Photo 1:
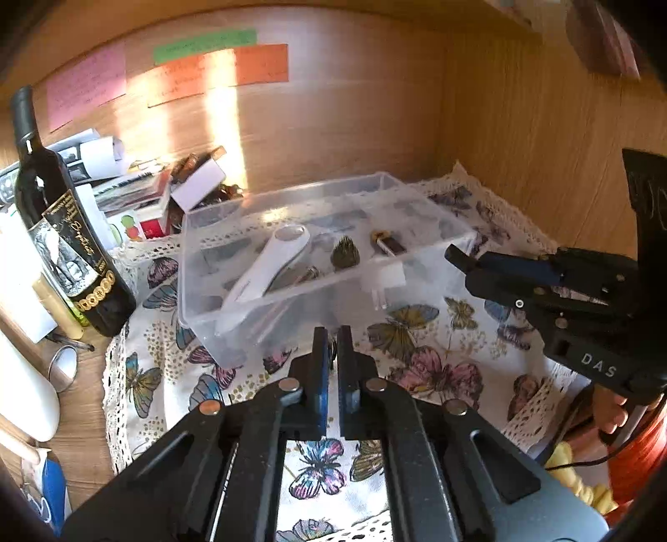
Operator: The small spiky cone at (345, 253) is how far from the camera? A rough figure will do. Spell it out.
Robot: Twenty-eight centimetres.
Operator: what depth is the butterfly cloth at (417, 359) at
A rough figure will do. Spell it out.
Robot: Twenty centimetres.
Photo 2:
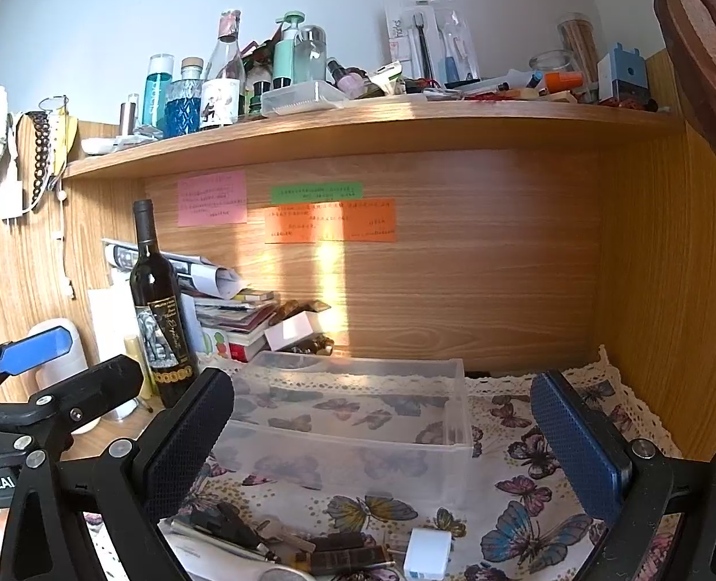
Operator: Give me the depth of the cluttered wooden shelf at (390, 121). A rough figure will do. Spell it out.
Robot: Twenty-seven centimetres.
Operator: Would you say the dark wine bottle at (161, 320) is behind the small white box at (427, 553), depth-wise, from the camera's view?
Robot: Yes.
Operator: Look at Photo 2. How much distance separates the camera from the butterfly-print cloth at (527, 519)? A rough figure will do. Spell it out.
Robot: Twenty-three centimetres.
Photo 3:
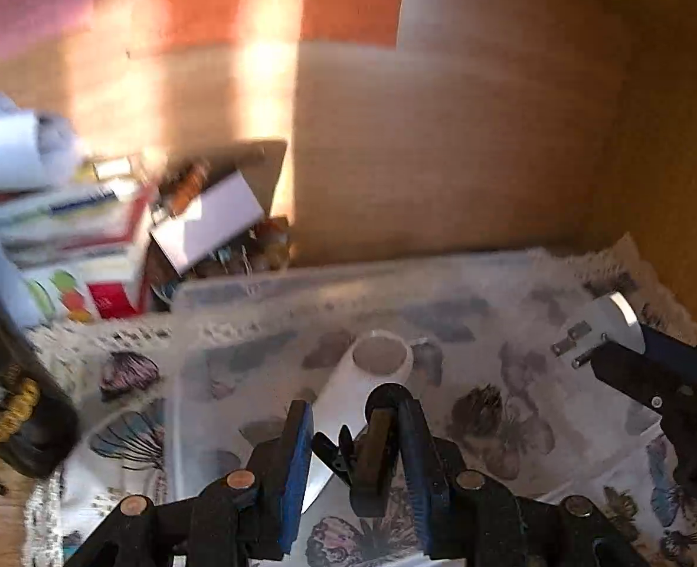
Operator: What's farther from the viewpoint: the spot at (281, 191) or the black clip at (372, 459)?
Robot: The spot at (281, 191).
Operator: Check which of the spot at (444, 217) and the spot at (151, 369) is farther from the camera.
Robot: The spot at (444, 217).
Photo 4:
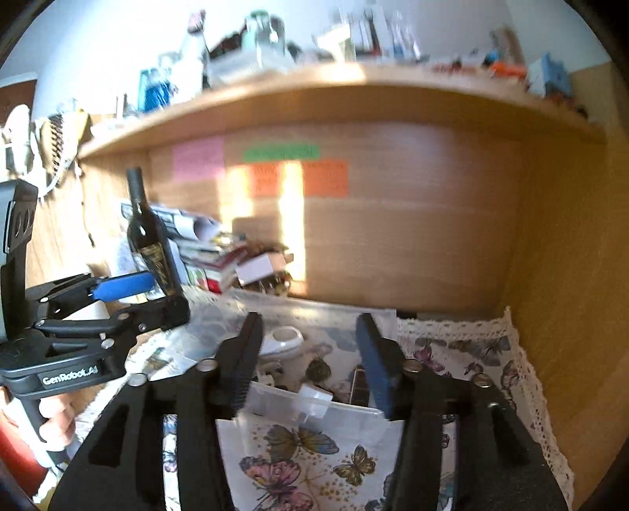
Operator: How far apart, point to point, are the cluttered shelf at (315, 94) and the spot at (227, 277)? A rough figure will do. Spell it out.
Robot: Thirty-three centimetres.
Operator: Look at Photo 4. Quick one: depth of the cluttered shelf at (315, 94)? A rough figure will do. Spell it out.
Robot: Eighteen centimetres.
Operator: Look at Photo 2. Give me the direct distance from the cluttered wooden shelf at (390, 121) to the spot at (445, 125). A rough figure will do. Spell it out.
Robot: Five centimetres.
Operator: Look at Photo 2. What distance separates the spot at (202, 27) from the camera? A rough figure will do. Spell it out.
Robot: Forty-eight centimetres.
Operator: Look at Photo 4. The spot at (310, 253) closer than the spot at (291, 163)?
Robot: No.
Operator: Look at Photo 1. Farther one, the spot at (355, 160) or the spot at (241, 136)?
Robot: The spot at (355, 160).
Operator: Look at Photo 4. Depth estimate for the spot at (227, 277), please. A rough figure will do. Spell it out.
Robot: Forty-one centimetres.
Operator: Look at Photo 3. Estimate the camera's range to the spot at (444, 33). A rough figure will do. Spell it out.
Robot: Twenty-five centimetres.
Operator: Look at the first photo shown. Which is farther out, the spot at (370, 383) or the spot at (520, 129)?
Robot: The spot at (520, 129).
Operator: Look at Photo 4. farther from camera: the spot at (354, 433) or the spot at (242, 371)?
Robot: The spot at (354, 433).
